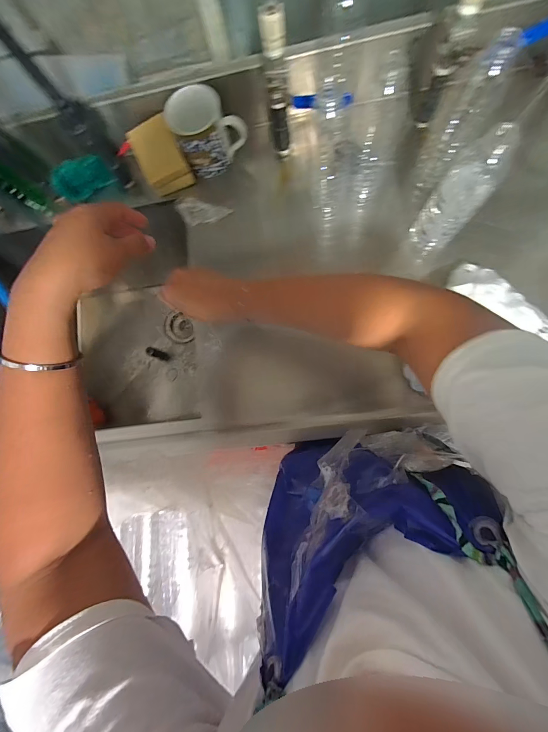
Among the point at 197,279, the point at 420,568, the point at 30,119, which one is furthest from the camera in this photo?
the point at 30,119

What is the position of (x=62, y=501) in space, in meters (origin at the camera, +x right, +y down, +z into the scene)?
(-0.163, 0.104, 0.229)

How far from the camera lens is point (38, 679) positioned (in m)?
0.179

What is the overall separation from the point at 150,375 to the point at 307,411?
19.81 inches

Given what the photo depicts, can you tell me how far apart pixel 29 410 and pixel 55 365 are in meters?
0.037

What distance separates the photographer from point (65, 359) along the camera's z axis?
0.790 ft

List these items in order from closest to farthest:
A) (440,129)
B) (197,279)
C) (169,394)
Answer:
(197,279), (440,129), (169,394)

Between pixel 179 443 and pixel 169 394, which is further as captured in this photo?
pixel 169 394

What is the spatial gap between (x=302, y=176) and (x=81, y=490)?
0.618 m

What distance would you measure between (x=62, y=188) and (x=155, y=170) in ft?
0.635

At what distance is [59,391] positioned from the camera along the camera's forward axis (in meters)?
0.238

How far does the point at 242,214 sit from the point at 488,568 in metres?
0.622

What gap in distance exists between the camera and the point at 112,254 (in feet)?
0.893

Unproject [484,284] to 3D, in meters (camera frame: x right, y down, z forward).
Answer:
(0.306, -0.118, 0.433)

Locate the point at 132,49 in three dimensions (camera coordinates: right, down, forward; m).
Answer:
(-0.257, -0.574, 0.541)

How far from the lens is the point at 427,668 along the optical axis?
0.470 feet

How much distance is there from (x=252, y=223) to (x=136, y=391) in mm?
622

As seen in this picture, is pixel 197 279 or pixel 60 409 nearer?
pixel 60 409

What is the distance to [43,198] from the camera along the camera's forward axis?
2.006 feet

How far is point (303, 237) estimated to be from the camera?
633mm

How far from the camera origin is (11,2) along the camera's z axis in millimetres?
464

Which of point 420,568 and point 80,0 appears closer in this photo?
point 420,568

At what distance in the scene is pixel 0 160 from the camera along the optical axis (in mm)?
509
